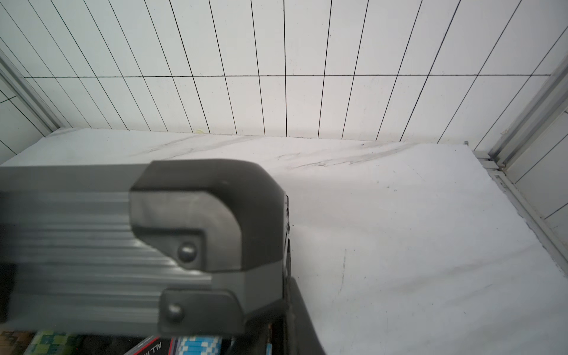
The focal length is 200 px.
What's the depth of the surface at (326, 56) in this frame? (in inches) 14.8 in
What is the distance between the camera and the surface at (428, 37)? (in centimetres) 33.3 cm
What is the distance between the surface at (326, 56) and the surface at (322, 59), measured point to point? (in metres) 0.008 m
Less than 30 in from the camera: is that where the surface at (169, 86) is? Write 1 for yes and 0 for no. 1
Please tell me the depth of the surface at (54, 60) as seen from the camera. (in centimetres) 47.8 cm
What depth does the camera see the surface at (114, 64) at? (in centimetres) 45.9 cm
